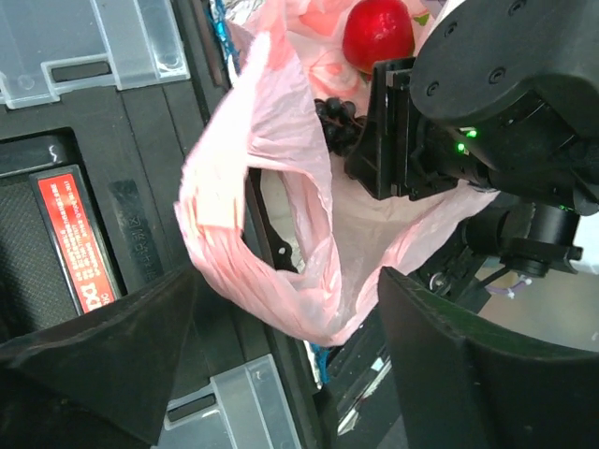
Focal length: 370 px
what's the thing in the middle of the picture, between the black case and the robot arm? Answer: it's a crumpled, thin plastic bag hanging open.
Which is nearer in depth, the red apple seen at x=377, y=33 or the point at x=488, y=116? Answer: The point at x=488, y=116.
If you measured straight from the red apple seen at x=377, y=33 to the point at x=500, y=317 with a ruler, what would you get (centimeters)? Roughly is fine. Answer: 40 cm.
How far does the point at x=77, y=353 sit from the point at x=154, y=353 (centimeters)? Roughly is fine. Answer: 4 cm.
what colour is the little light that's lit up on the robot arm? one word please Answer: green
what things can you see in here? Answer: there's a plastic bag, a round red fruit, a cluster of small dark round things, a black case with clear latches, a label with white writing, and a black robot arm.
